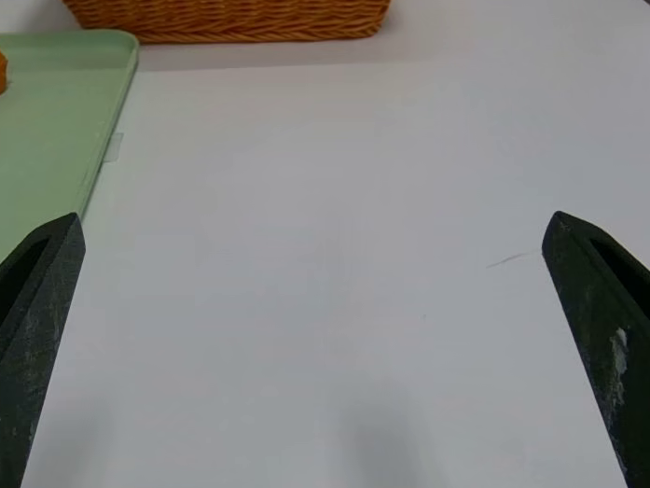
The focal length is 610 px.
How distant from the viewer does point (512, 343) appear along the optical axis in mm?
239

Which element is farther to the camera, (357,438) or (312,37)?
(312,37)

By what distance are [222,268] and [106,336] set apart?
2.30 inches

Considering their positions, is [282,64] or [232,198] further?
[282,64]

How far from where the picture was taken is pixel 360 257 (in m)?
0.273

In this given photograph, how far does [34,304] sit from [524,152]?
0.989 feet

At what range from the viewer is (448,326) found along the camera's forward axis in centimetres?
24.5

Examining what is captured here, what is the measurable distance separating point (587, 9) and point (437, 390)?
0.401 metres

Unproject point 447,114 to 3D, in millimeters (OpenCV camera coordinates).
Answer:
(71, -77, 372)

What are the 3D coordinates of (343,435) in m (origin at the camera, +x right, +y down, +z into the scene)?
(0.006, 0.065, 0.206)

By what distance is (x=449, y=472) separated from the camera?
0.647 ft

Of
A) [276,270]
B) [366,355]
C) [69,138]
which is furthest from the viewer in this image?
[69,138]

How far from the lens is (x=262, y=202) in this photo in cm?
30.1

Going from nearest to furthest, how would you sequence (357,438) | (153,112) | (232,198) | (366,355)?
(357,438) < (366,355) < (232,198) < (153,112)

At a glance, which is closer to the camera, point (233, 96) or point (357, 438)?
point (357, 438)

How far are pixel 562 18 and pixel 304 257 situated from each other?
0.338m

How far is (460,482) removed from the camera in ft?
0.639

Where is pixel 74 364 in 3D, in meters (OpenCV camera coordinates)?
(-0.096, 0.046, 0.222)

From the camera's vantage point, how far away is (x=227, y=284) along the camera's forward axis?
0.845 feet

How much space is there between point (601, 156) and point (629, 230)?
0.204 ft

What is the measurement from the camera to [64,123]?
0.351 m

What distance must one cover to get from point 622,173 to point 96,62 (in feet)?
1.102

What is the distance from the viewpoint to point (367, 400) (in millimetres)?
217
